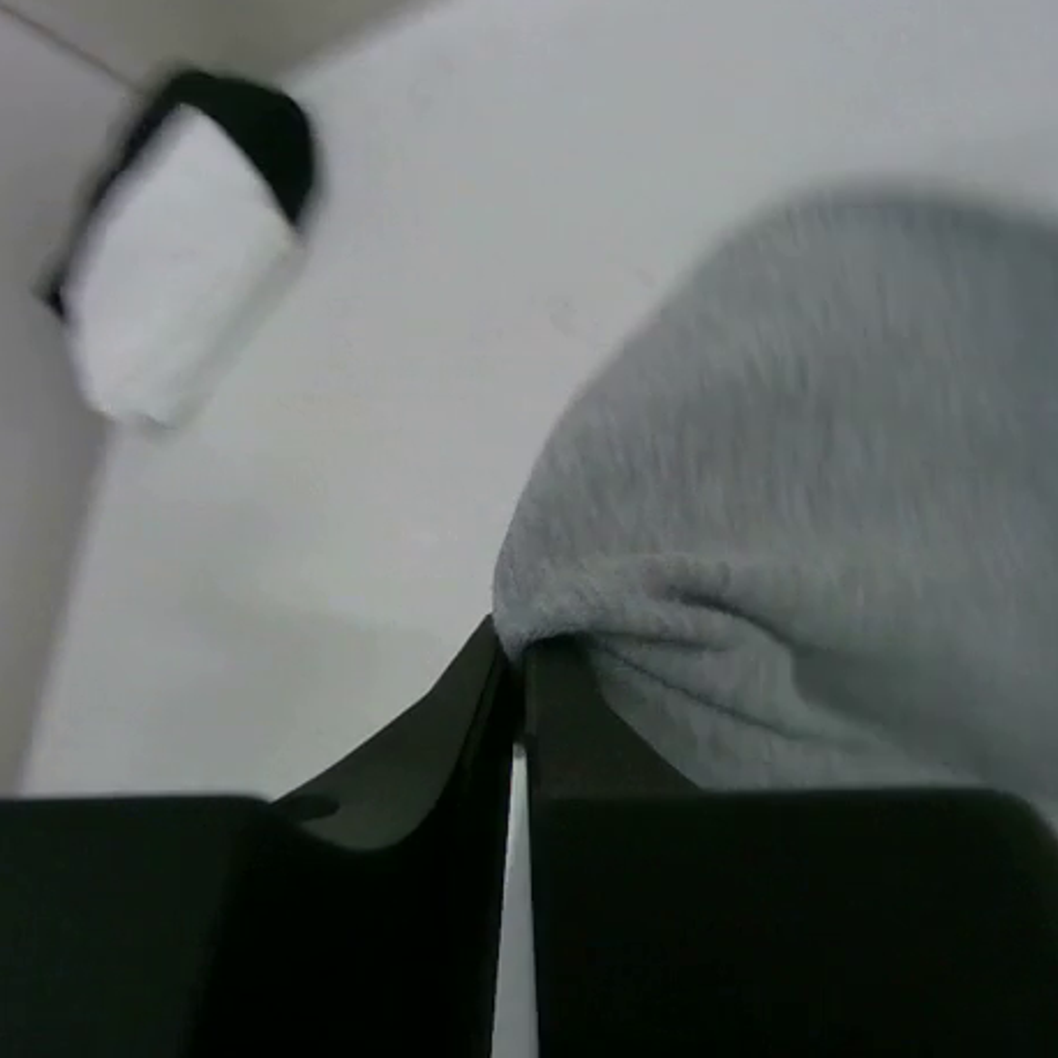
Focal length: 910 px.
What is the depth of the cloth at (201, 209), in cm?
58.3
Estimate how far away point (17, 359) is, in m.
0.66
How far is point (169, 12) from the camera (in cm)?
61.8
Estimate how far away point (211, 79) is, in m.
0.61
